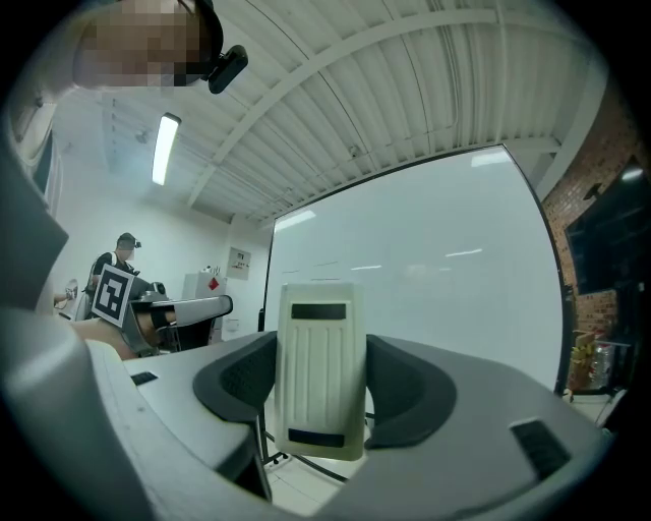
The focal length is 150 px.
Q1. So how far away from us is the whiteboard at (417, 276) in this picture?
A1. Roughly 41 centimetres.

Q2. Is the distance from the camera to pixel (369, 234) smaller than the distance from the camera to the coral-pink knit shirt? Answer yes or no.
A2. Coral-pink knit shirt not visible.

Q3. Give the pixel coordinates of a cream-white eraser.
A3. (320, 371)

